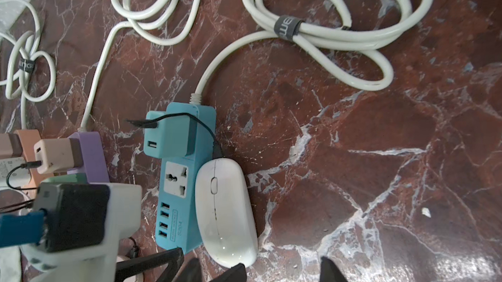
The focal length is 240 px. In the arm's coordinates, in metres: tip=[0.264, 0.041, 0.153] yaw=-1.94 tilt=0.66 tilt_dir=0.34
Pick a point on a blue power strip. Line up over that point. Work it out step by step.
Blue power strip: pixel (177, 231)
Where the gripper would land: (331, 192)
Gap right in the image: about -0.162 m
Gap up in the image: about -0.052 m
Image right, in the arm's axes = (cos(yaw), sin(yaw)) = (cos(-1.94), sin(-1.94)) = (-0.361, -0.933)
Image up, in the arm's axes = (-sin(yaw), cos(yaw)) = (0.933, -0.361)
Move = gap right * image right + gap up * image up = -0.162 * (-0.361, -0.933) + (-0.052) * (0.933, -0.361) = (0.010, 0.170) m
New position = tip + move = (0.264, 0.041) + (0.010, 0.170) = (0.274, 0.211) m
Length of the move = sqrt(0.010^2 + 0.170^2) = 0.170 m
Lined up to begin with (within 0.02 m)? 0.170 >= 0.02, so no
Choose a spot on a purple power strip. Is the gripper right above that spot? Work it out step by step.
Purple power strip: pixel (94, 167)
Where the gripper would land: (331, 192)
Gap right in the image: about -0.341 m
Gap up in the image: about 0.003 m
Image right, in the arm's axes = (cos(yaw), sin(yaw)) = (cos(-1.94), sin(-1.94)) = (-0.361, -0.933)
Image up, in the arm's axes = (-sin(yaw), cos(yaw)) = (0.933, -0.361)
Move = gap right * image right + gap up * image up = -0.341 * (-0.361, -0.933) + 0.003 * (0.933, -0.361) = (0.126, 0.317) m
New position = tip + move = (0.264, 0.041) + (0.126, 0.317) = (0.390, 0.358) m
Length of the move = sqrt(0.126^2 + 0.317^2) = 0.341 m
Lined up (within 0.02 m)? 0.341 >= 0.02, so no
